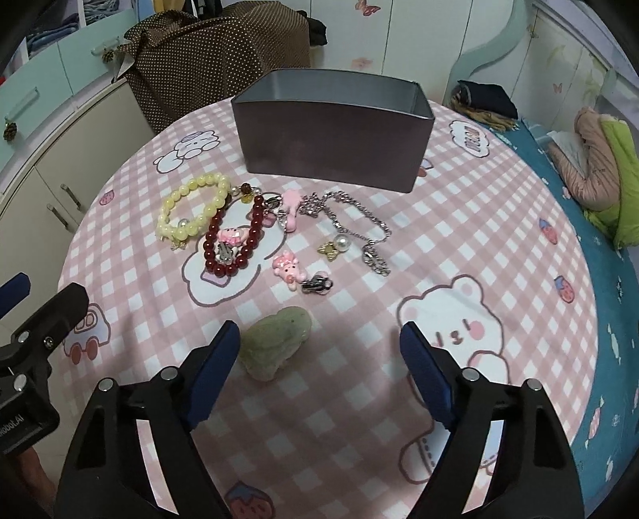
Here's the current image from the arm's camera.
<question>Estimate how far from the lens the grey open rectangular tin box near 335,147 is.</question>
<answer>16.2 centimetres</answer>
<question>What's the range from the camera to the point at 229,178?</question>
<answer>17.9 centimetres</answer>
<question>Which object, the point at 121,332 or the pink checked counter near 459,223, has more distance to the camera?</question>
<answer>The pink checked counter near 459,223</answer>
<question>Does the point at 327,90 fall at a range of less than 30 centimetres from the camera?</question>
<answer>Yes</answer>
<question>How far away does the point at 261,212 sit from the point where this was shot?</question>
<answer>16.7 centimetres</answer>
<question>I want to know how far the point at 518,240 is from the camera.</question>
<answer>16.1 centimetres</answer>
